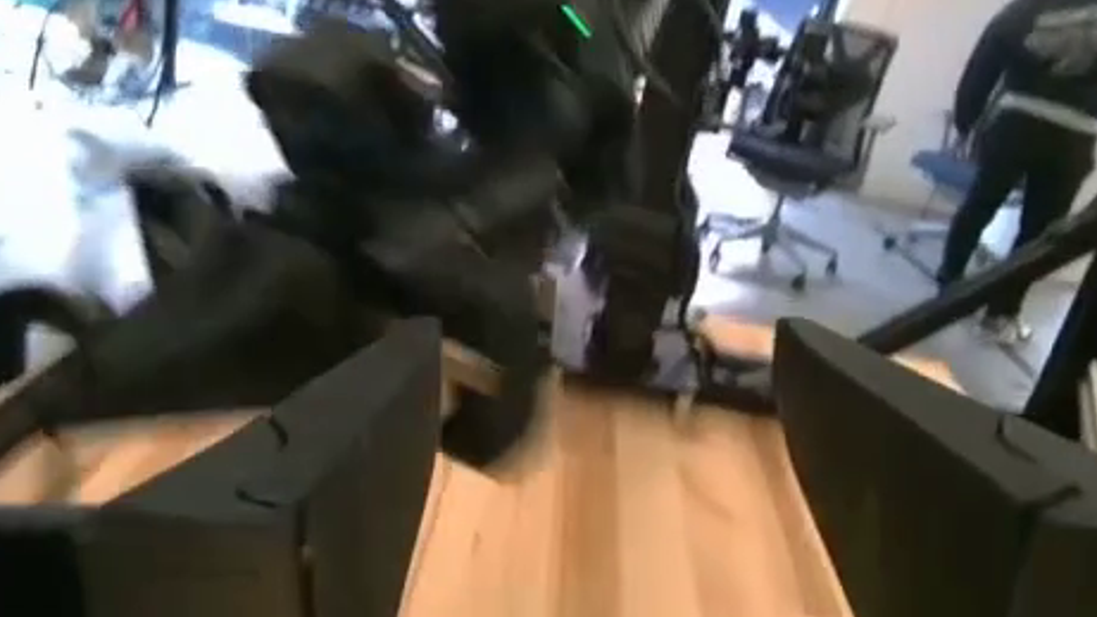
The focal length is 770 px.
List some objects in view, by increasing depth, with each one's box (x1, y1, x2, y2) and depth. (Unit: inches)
1. black office chair: [697, 19, 897, 291]; 111.4 in
2. blue chair: [883, 112, 1021, 276]; 141.3 in

